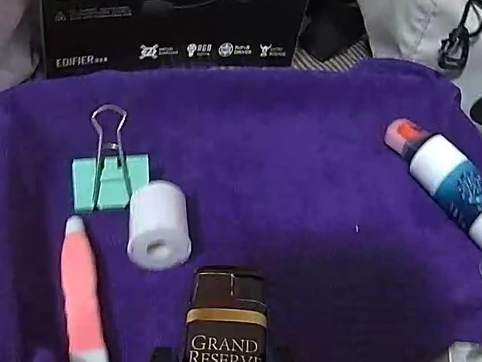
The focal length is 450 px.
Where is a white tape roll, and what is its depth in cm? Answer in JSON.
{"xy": [159, 223], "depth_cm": 20.4}
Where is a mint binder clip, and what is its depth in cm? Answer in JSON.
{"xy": [108, 171], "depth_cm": 23.3}
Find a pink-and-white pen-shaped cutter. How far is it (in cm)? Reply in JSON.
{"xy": [82, 301], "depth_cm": 19.1}
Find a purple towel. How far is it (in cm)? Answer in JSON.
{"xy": [301, 175], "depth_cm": 27.8}
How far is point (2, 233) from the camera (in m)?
0.186
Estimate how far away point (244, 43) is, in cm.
34.3
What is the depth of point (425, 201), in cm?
28.2
